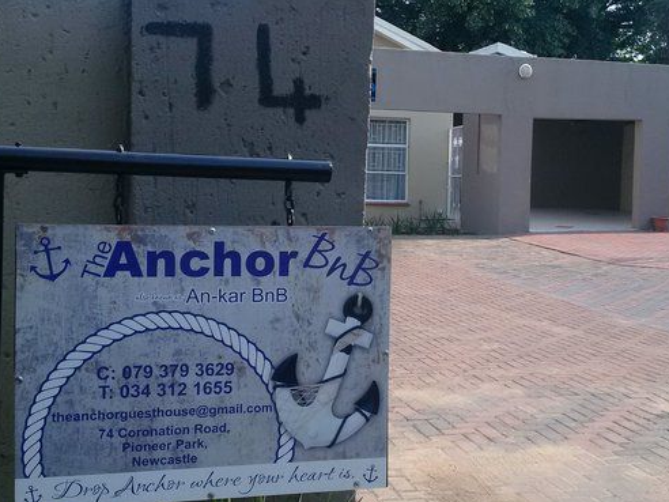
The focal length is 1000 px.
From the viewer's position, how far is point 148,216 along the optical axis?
362 cm

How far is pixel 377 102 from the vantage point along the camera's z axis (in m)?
19.4

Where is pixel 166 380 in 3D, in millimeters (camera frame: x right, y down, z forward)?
(-488, 375, 2942)

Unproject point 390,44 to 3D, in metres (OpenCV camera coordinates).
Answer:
(1.24, -4.55, 22.01)

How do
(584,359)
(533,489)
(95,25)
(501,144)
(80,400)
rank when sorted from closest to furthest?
(80,400), (95,25), (533,489), (584,359), (501,144)

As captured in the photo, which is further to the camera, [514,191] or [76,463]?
[514,191]

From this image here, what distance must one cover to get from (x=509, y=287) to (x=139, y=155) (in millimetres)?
10900

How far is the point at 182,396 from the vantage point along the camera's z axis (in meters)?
2.97

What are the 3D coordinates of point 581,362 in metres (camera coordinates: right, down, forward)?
(2.13, 0.96, 8.58)

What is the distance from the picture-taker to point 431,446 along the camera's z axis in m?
6.03

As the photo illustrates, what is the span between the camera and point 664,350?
30.0 ft

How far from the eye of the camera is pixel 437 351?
9.02 meters

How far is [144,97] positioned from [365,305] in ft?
3.89

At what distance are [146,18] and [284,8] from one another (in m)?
0.51

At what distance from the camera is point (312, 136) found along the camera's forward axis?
3776 mm

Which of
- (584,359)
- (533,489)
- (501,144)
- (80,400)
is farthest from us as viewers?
(501,144)

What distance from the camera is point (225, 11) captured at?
3655 millimetres

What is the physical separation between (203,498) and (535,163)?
26930 mm

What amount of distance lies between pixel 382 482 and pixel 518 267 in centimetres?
1251

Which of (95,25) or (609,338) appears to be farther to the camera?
(609,338)

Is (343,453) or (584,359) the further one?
(584,359)

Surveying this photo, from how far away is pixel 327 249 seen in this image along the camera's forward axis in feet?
9.83

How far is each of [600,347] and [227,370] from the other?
688 centimetres
